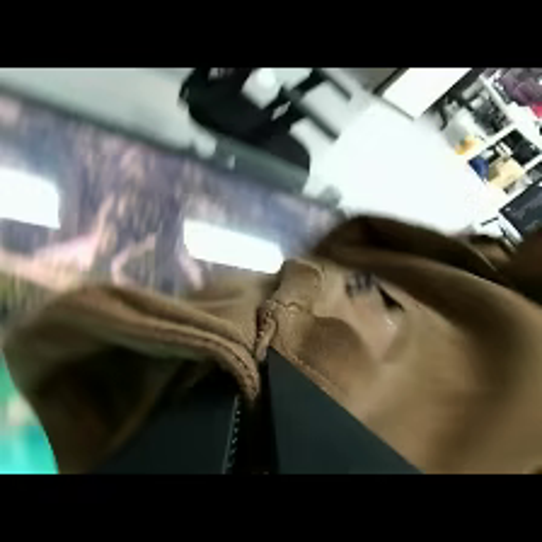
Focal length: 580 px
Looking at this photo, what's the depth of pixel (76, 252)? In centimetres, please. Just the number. 78
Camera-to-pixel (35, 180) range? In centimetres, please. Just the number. 80
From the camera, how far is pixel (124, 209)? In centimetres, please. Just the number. 89
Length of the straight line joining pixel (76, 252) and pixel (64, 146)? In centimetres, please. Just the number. 20
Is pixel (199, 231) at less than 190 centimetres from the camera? yes
